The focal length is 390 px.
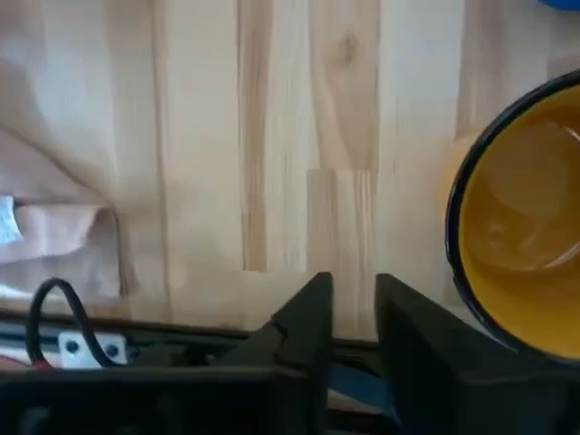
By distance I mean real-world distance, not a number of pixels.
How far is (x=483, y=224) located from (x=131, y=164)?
9.10 inches

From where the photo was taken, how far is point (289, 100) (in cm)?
24.2

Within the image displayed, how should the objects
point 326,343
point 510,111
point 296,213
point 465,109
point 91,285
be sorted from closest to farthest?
point 326,343 → point 510,111 → point 465,109 → point 296,213 → point 91,285

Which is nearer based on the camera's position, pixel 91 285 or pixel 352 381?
pixel 352 381

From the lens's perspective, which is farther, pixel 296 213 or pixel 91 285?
pixel 91 285

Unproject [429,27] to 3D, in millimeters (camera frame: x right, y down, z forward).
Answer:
(79, -108, 217)

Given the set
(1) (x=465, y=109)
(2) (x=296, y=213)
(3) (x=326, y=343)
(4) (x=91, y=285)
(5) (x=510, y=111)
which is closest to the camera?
(3) (x=326, y=343)

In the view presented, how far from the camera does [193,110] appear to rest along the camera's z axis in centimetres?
25.6

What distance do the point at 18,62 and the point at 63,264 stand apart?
14.0 cm

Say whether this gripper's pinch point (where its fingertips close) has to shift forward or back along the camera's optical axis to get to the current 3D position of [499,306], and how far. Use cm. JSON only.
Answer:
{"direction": "forward", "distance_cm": 5.5}

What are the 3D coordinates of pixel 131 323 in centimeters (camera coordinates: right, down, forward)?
(-11.6, 7.8, 29.4)

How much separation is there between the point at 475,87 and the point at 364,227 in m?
0.105

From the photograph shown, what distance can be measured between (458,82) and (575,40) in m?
0.065

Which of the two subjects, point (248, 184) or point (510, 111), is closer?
point (510, 111)

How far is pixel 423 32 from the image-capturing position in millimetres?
218

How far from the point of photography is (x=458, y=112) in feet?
0.732

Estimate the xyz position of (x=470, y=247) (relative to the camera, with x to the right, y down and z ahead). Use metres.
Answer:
(0.108, 0.018, 0.225)

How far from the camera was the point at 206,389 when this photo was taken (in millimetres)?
36

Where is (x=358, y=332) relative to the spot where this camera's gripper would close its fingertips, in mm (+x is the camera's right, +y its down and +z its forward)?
(29, 59, 156)

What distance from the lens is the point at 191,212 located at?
0.889ft

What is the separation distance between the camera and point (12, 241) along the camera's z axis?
0.266 m

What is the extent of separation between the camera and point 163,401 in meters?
0.036

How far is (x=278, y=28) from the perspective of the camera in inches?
9.25

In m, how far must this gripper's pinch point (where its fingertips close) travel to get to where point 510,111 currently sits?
0.086

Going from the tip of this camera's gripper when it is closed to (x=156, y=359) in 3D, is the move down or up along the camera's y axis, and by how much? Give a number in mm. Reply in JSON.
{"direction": "down", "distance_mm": 69}

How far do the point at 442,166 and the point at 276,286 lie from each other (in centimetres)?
13.4

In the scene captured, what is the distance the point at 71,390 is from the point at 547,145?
0.247m
